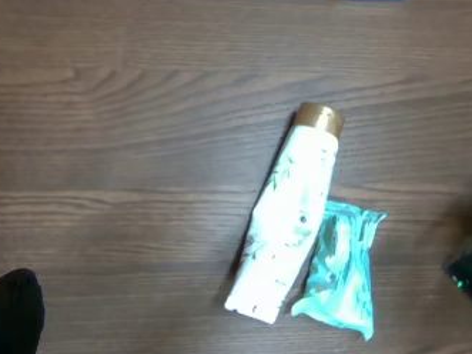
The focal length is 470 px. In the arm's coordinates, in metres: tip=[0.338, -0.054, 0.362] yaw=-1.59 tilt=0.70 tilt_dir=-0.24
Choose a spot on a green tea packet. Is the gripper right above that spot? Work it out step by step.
Green tea packet: at (337, 301)
Going straight down, the gripper lands at: (209, 250)
Gap right in the picture ≈ 0.117 m
Gap up in the picture ≈ -0.045 m
Picture right, in the arm's axes = (cos(yaw), sin(yaw)) = (cos(-1.59), sin(-1.59)) = (-0.019, -1.000)
Picture up, in the arm's axes = (-sin(yaw), cos(yaw)) = (1.000, -0.019)
Move = gap right × picture right + gap up × picture up = 0.117 × (-0.019, -1.000) + (-0.045) × (1.000, -0.019) = (-0.047, -0.116) m
Goal = tip + move = (0.338, -0.054) + (-0.047, -0.116) = (0.291, -0.170) m
Distance to move = √((-0.047)² + (-0.116)²) = 0.125 m
Lined up (within 0.02 m)? 0.125 ≥ 0.02, so no
